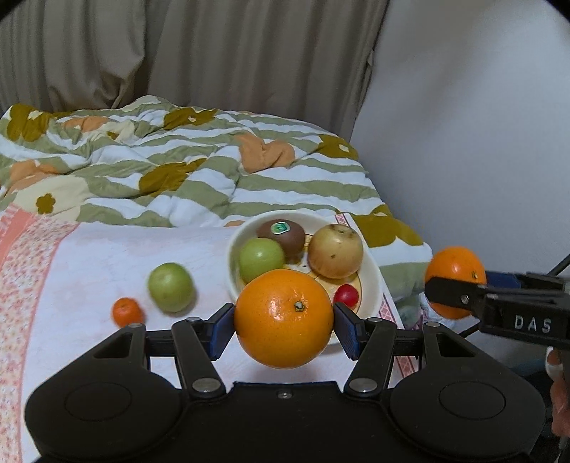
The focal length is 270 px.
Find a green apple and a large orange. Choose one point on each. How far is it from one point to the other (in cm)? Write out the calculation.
Green apple: pixel (260, 254), depth: about 29.5 cm
Large orange: pixel (284, 311), depth: about 12.8 cm
Offset in the image plane: about 3.6 cm
Depth offset = 29.5 - 12.8 = 16.7 cm
Distance = sqrt(offset in the image plane^2 + depth offset^2) = sqrt(3.6^2 + 16.7^2) = 17.1 cm
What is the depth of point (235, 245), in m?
0.322
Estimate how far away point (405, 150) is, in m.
0.931
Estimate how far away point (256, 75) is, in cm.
112.4
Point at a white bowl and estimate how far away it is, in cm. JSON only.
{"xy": [369, 279], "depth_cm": 34.6}
